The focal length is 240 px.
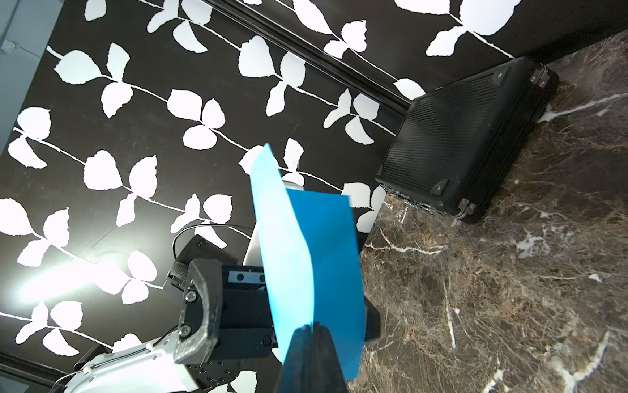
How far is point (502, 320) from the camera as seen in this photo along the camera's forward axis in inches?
10.57

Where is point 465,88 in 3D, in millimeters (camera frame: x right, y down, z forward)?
(244, -162, 400)

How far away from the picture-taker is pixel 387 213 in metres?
0.613

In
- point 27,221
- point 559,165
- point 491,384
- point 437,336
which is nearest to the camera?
point 491,384

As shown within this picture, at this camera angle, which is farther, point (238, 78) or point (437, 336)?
point (238, 78)

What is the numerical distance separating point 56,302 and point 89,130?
0.429 m

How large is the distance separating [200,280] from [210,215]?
1.793 feet

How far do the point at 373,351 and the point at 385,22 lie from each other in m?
0.571

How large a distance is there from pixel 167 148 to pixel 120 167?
12.6 cm

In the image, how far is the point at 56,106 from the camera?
1.932 ft

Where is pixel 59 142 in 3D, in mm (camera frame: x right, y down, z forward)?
(-643, -128, 595)

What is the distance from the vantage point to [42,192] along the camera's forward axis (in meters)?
0.596

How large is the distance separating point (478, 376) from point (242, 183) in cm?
58.9

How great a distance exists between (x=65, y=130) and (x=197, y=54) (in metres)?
0.374

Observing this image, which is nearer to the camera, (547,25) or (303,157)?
(547,25)

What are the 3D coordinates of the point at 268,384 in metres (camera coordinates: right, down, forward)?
(-0.135, 0.519, 0.713)

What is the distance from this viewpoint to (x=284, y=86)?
66.4 centimetres

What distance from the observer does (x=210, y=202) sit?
0.658 meters

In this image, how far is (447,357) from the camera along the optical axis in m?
0.309

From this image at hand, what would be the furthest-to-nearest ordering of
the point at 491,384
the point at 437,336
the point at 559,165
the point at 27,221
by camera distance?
the point at 27,221 > the point at 437,336 > the point at 559,165 > the point at 491,384

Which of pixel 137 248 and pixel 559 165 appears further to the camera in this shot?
pixel 137 248

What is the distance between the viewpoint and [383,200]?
725mm

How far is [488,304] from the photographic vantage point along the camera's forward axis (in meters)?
0.290
